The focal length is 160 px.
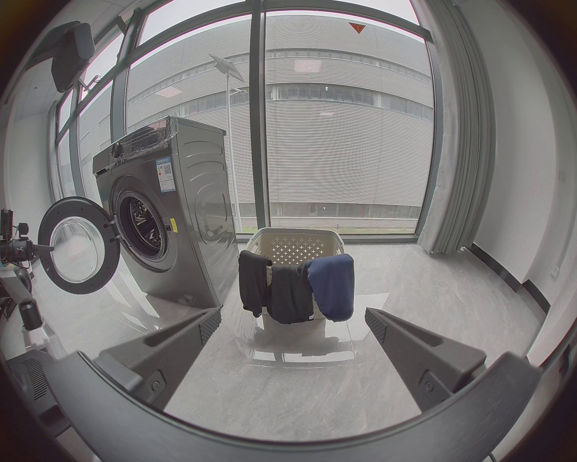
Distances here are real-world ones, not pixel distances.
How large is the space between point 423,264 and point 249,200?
1491 mm

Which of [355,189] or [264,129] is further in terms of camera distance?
[355,189]

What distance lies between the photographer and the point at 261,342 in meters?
0.57

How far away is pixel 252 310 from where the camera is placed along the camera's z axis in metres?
0.54

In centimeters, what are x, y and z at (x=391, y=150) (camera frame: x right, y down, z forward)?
(82.4, -64.5, 102.6)

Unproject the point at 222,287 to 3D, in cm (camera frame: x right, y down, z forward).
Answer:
(-33.9, 28.9, 73.4)

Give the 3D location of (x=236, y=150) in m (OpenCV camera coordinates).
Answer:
(-0.391, -0.600, 1.053)

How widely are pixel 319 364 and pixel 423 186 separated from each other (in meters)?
1.59

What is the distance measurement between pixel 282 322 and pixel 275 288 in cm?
17.6

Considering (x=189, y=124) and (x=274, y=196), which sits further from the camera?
(x=274, y=196)

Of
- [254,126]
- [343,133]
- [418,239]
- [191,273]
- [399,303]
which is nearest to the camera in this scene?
[191,273]

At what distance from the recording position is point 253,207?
126.8 cm

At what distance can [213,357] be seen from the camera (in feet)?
1.59

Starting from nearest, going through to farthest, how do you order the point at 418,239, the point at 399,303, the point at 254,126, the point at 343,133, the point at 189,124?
the point at 189,124 → the point at 399,303 → the point at 254,126 → the point at 343,133 → the point at 418,239

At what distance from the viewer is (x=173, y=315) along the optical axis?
64.4cm

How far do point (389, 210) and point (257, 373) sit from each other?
1488mm

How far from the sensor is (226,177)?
2.481ft

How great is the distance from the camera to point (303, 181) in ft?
3.87

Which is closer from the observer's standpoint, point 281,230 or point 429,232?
point 281,230

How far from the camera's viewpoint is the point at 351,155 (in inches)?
42.19

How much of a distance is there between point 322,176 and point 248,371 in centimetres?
125.3

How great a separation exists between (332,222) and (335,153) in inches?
22.20

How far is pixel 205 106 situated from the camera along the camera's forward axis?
0.89 meters
